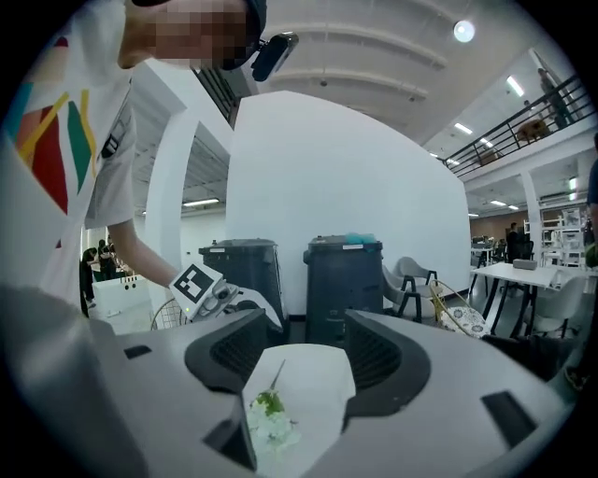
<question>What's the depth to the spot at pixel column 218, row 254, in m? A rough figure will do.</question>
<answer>0.92 m</answer>
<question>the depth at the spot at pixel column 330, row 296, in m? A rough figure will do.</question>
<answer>0.93 m</answer>
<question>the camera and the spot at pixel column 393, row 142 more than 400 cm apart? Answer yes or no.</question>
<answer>No</answer>
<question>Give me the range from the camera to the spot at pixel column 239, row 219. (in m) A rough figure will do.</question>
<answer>1.75 m</answer>
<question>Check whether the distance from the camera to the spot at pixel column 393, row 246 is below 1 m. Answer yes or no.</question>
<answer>No</answer>
